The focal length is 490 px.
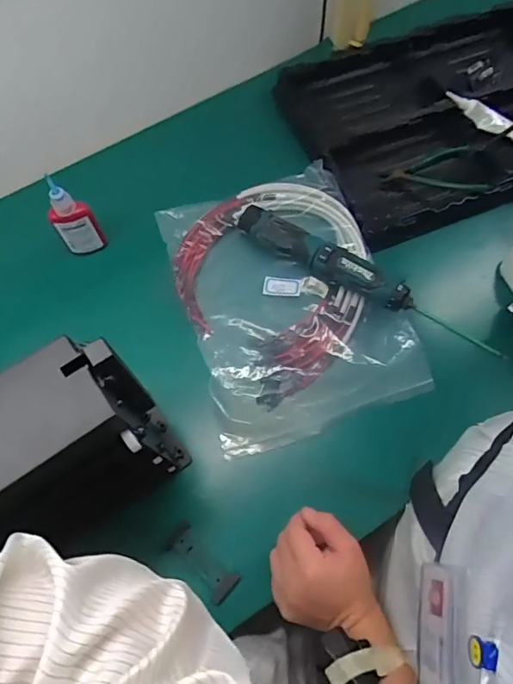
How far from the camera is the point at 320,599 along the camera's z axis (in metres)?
0.516

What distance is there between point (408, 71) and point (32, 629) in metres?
0.913

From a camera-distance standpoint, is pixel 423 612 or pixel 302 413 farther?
pixel 302 413

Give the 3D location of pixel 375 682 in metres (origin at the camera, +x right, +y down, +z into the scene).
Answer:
(0.109, 0.312, 0.451)

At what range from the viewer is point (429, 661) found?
38.4 cm

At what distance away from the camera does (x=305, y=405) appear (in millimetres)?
632

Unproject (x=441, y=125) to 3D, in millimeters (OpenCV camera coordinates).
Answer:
(290, -340, 772)

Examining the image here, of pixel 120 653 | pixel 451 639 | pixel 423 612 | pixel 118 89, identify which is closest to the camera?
pixel 120 653

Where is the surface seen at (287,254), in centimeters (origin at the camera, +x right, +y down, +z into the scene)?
(4.3, -12.3, 69.4)

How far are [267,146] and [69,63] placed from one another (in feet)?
2.857

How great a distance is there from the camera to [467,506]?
419mm

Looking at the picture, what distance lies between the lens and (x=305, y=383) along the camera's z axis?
638mm

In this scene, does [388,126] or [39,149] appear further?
[39,149]

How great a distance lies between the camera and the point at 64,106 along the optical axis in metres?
1.439

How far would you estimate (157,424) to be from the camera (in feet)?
2.039

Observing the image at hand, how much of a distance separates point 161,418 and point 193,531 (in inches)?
5.66

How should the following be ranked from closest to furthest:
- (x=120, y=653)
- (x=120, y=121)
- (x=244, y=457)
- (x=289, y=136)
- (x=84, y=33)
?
1. (x=120, y=653)
2. (x=244, y=457)
3. (x=289, y=136)
4. (x=84, y=33)
5. (x=120, y=121)

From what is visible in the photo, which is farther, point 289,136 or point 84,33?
point 84,33

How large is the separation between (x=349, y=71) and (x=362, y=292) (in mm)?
426

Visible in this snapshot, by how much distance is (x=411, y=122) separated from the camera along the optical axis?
0.770 meters

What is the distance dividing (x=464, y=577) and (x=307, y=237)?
452 mm

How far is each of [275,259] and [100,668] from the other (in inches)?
21.74

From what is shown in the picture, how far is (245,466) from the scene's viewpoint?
24.17 inches
